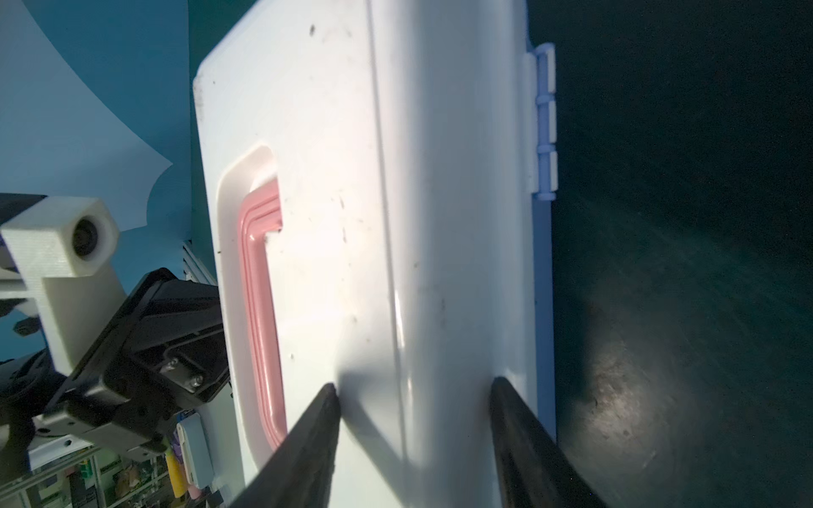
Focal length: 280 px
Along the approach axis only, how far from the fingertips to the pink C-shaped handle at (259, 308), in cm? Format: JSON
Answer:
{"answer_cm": 4.1}
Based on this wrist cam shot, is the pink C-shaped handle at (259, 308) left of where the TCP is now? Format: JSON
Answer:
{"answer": true}
